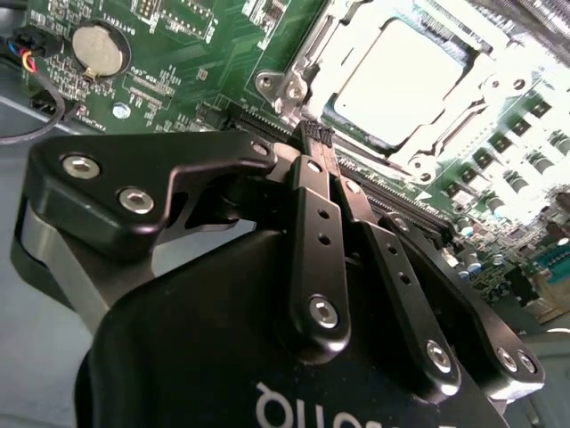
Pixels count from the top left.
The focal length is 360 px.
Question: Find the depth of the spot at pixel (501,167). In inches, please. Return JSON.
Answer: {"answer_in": 6.7}

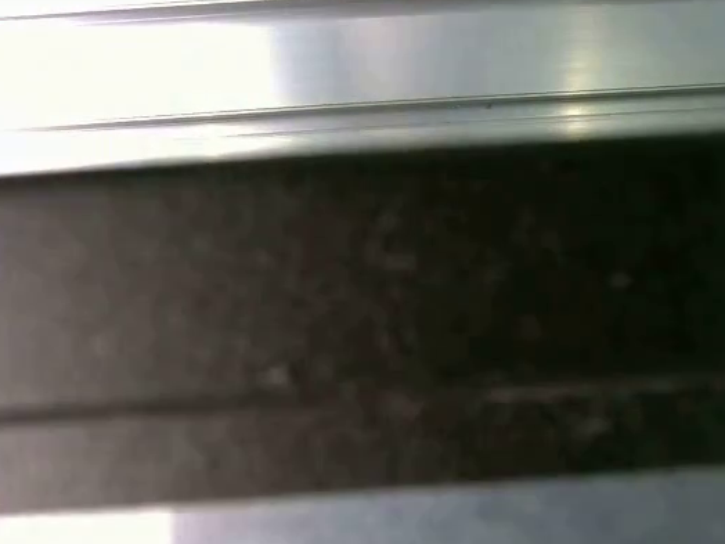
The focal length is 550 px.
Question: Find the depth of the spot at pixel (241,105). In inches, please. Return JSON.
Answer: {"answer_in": 7.5}

